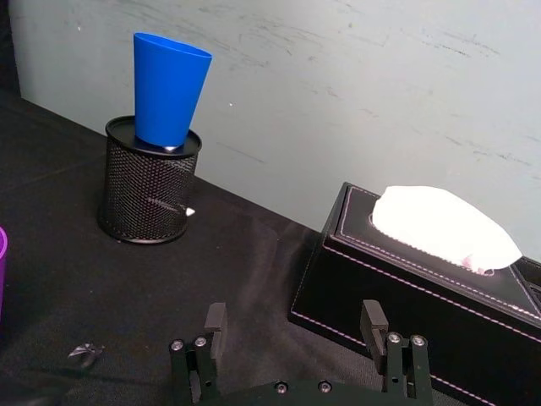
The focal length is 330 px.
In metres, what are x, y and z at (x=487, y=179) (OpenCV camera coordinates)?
(0.379, -0.042, 0.576)

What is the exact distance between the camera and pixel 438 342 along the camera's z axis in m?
0.257

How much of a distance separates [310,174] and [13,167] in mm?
490

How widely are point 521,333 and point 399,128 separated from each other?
1.411ft

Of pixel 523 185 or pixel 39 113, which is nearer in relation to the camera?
pixel 39 113

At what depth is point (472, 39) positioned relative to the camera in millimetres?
511

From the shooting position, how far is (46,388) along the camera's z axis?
18.9cm

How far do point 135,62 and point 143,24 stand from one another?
53.0 centimetres

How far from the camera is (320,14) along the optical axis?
0.571m

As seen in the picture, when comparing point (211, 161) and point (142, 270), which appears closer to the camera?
point (142, 270)

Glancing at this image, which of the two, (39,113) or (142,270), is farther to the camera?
(39,113)

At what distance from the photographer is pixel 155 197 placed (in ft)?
0.959

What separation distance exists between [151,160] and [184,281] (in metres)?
0.108

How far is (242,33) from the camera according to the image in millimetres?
629

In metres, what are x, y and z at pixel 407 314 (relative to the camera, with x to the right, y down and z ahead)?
(0.107, 0.085, 0.256)

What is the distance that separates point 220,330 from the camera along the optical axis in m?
0.146

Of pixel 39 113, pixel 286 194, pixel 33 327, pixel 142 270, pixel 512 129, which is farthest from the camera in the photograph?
pixel 286 194

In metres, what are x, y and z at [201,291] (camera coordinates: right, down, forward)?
(-0.059, 0.076, 0.288)

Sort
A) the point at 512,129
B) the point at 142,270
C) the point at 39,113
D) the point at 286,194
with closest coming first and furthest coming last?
the point at 142,270, the point at 39,113, the point at 512,129, the point at 286,194

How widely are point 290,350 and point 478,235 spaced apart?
0.190 meters

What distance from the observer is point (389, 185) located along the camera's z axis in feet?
2.095

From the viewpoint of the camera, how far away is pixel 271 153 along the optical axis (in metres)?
0.698

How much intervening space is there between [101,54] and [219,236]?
636mm
